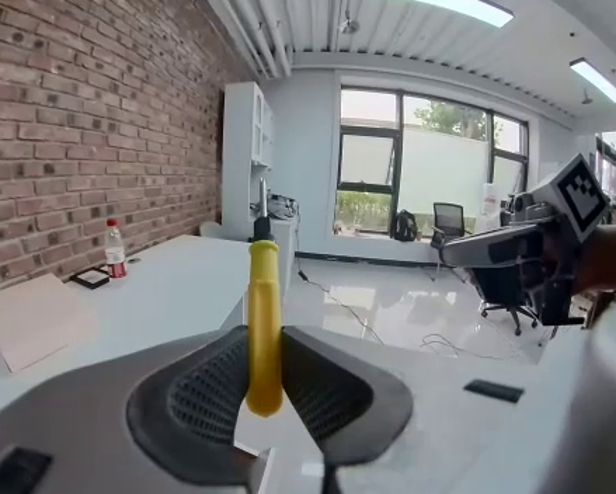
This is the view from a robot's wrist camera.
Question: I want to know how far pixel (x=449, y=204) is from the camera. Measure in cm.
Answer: Its depth is about 296.2 centimetres.

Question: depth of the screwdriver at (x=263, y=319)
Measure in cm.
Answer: Estimated at 10.8 centimetres.

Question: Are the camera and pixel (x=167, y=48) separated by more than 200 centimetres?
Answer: No.

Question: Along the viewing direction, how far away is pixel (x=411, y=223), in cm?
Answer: About 310.0 centimetres from the camera.

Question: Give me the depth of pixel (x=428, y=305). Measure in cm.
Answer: 215.4 centimetres.

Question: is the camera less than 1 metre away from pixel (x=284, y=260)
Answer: No.

